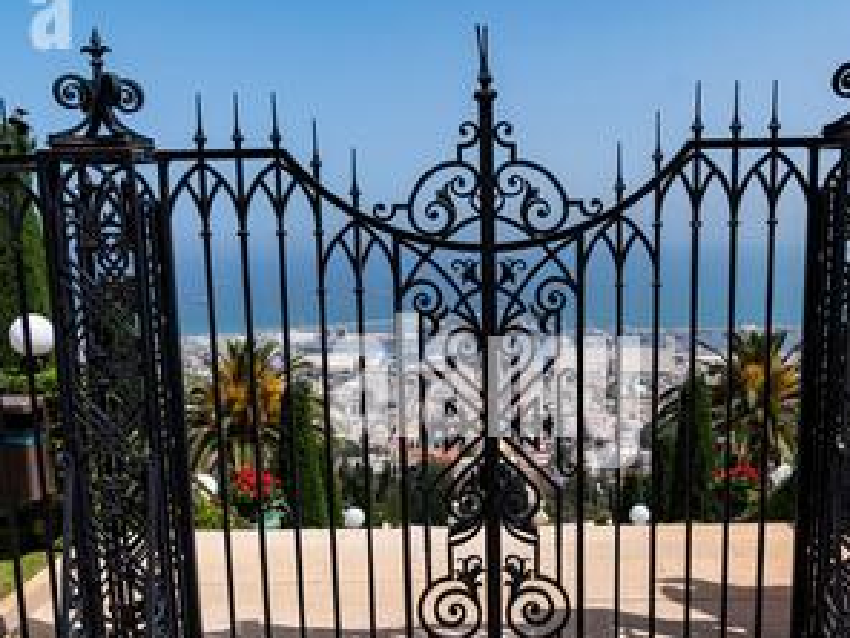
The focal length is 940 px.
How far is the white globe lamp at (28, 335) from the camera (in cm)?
563.7
